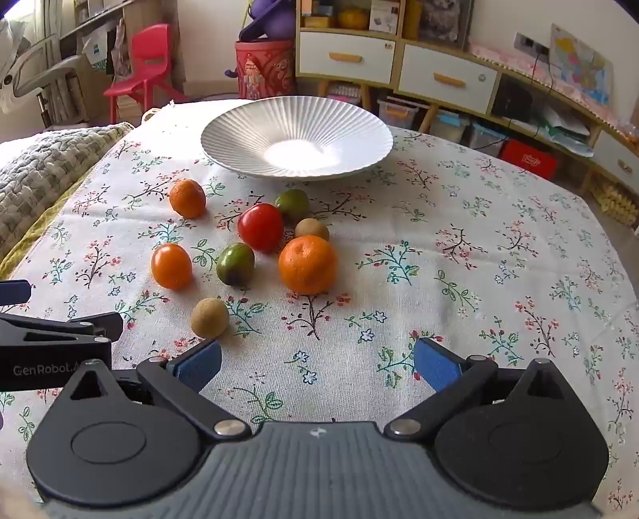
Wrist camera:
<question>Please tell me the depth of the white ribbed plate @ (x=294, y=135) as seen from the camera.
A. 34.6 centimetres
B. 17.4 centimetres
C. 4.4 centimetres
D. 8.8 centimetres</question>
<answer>A.</answer>
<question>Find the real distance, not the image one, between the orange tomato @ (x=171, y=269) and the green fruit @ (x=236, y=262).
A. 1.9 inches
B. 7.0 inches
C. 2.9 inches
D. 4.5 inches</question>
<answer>A.</answer>
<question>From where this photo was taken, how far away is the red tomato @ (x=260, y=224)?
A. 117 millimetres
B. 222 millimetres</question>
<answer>B.</answer>
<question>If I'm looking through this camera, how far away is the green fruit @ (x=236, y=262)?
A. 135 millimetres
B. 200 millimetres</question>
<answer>B.</answer>
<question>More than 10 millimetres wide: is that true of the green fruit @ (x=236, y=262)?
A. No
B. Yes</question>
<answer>B.</answer>
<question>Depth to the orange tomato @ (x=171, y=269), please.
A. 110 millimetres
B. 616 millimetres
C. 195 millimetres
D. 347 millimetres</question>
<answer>C.</answer>
